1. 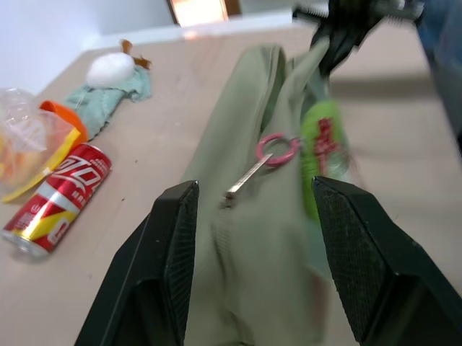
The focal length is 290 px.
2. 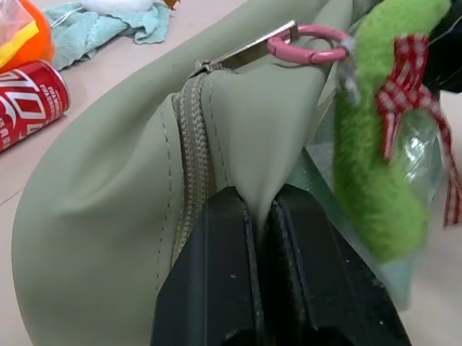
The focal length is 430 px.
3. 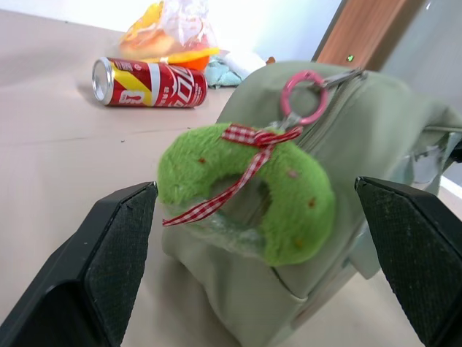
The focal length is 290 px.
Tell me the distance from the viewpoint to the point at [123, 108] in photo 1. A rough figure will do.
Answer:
49 cm.
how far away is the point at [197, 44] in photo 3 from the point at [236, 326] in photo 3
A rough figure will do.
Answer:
33 cm.
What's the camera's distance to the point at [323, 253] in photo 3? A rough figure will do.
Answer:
12 cm.
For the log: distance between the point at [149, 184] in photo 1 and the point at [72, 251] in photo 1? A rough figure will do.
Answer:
12 cm.
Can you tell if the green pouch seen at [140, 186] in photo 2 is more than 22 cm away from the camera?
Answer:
No.
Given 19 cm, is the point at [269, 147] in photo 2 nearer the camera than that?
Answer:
Yes.
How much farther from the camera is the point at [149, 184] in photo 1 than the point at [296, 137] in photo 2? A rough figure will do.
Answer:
28 cm.
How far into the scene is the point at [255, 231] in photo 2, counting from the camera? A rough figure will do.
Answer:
8 cm.
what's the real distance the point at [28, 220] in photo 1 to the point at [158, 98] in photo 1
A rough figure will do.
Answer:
28 cm.
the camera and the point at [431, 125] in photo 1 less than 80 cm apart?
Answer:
Yes.
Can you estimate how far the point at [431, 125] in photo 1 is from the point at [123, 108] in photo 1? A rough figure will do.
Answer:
46 cm.
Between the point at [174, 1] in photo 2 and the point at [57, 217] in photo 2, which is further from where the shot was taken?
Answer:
The point at [174, 1] in photo 2.
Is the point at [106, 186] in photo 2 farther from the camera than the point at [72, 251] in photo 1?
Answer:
No.
